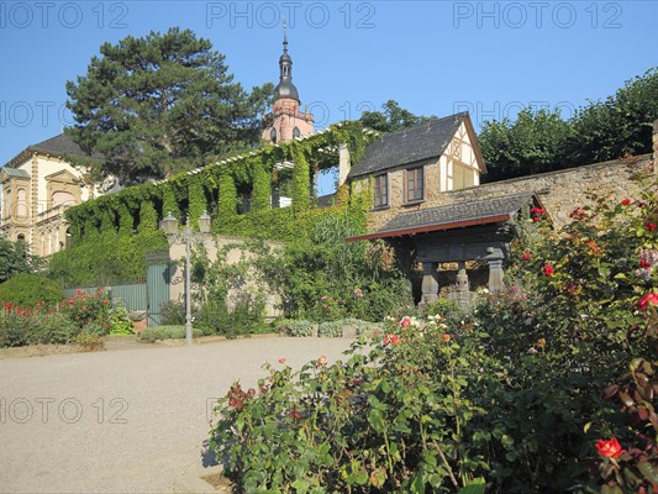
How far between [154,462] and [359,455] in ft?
6.59

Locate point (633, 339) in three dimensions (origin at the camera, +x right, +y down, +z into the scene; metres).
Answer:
(1.41, 0.42, 2.39)

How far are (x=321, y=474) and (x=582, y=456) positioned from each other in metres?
1.45

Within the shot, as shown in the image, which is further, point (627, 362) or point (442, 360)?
point (442, 360)

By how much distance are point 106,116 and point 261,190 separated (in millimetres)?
14046

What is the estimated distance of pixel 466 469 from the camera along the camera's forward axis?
2.53 metres

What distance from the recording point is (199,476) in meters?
3.65

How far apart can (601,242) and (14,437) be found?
532 centimetres

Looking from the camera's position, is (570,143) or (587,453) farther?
(570,143)

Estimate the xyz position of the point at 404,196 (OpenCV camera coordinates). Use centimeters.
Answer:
(276, -183, 1892)

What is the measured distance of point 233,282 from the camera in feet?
52.6

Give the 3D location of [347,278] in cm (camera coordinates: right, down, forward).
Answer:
(56, 95, 1562)

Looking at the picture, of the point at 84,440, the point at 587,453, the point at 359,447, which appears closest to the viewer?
the point at 587,453

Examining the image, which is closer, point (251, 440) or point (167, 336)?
point (251, 440)

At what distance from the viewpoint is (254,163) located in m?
23.1

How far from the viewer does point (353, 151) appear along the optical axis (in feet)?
67.5

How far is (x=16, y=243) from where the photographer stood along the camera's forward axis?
21844mm

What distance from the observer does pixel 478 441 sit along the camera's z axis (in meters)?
2.42

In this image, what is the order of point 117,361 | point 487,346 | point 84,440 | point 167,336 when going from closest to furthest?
point 487,346 → point 84,440 → point 117,361 → point 167,336

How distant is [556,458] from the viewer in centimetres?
239

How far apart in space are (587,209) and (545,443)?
163 cm

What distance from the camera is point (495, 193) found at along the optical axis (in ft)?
55.9

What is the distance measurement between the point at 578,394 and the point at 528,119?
24134 millimetres
